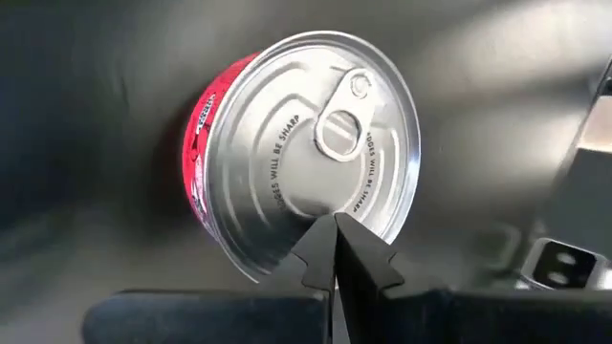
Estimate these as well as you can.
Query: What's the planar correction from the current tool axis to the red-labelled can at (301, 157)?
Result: 12 millimetres to the left / 26 millimetres up
